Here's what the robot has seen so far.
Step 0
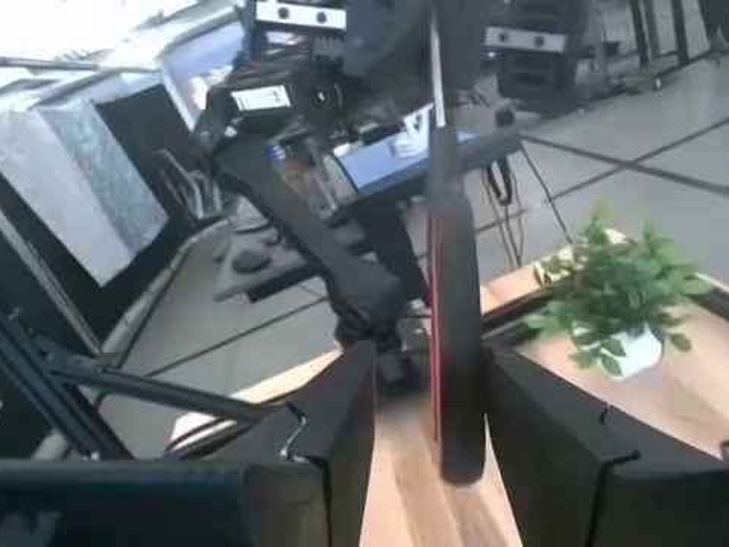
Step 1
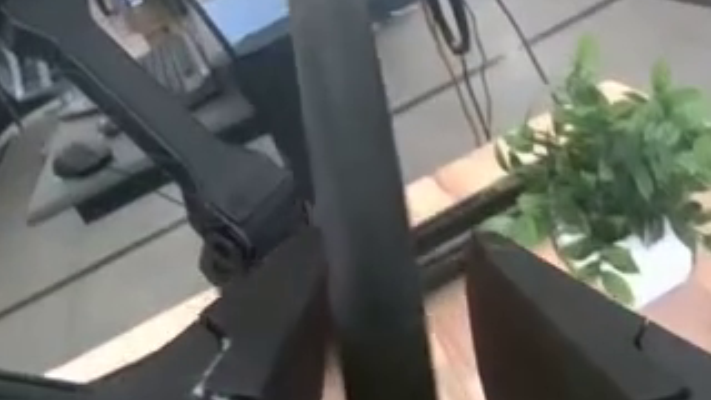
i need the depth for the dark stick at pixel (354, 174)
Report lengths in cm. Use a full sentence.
The camera sees the dark stick at pixel (354, 174) at a depth of 8.6 cm.
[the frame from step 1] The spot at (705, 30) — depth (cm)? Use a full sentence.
The camera sees the spot at (705, 30) at a depth of 258.7 cm.
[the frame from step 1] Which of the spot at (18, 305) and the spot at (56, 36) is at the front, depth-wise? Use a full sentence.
In the comparison between the spot at (18, 305) and the spot at (56, 36), the closer to the camera is the spot at (56, 36).
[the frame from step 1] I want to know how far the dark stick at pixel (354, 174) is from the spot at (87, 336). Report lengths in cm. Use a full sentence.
Between the dark stick at pixel (354, 174) and the spot at (87, 336), the distance is 267.3 cm.
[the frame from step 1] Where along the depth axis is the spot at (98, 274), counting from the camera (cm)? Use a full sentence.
The spot at (98, 274) lies at roughly 291.8 cm from the camera.
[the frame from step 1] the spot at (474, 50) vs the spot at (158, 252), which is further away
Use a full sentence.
Of the spot at (474, 50) and the spot at (158, 252), the one farther from the camera is the spot at (158, 252).
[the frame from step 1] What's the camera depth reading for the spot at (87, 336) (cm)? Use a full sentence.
The spot at (87, 336) sits 254.4 cm from the camera.
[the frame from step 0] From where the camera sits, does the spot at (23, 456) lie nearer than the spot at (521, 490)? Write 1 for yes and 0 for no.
0
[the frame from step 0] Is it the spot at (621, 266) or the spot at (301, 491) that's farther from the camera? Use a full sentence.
Of the spot at (621, 266) and the spot at (301, 491), the more distant from the viewpoint is the spot at (621, 266).
